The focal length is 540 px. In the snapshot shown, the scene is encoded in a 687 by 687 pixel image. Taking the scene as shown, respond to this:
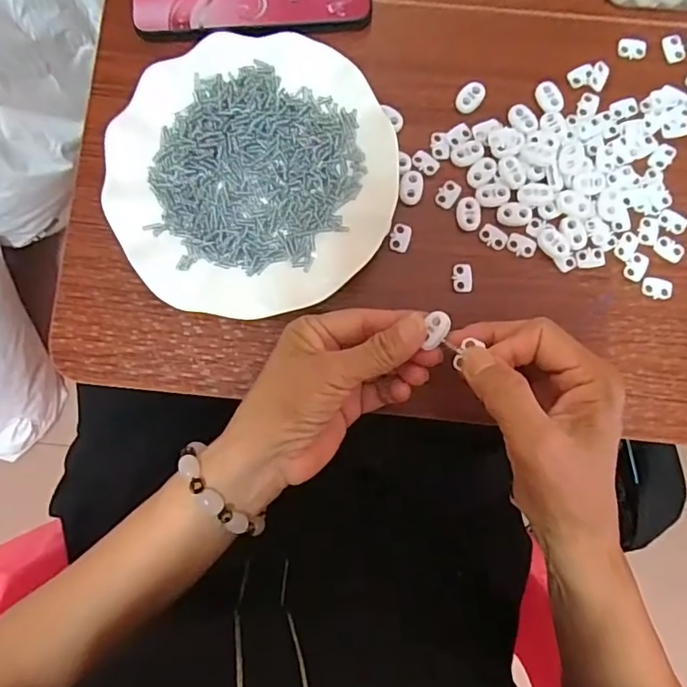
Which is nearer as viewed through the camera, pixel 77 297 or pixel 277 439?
pixel 277 439

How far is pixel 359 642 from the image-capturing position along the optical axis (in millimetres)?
367

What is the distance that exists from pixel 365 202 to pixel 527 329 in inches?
5.40

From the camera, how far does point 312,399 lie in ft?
0.90

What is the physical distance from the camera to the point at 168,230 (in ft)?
1.16

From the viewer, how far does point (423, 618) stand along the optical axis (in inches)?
15.14

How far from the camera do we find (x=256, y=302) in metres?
0.34

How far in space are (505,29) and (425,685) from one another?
0.46 metres

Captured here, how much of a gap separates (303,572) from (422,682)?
10.9cm

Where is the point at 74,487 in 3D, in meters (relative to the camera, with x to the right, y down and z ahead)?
(-0.235, 0.126, 0.471)

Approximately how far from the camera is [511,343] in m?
0.28

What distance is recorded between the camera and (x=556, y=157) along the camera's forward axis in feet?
1.16

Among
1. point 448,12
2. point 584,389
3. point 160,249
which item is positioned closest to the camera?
point 584,389

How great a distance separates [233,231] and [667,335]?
0.29 meters

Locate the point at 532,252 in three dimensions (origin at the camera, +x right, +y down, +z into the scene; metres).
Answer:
(0.127, -0.061, 0.360)

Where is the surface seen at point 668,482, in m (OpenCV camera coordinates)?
(0.491, 0.210, 0.815)

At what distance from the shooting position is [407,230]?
0.36 m

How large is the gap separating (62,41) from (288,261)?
0.47m

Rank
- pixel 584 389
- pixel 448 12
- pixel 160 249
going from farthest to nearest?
pixel 448 12, pixel 160 249, pixel 584 389

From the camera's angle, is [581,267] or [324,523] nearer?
[581,267]

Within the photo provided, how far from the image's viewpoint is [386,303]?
360mm

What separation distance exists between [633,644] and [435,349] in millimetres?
183

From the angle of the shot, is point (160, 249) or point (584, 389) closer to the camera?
point (584, 389)
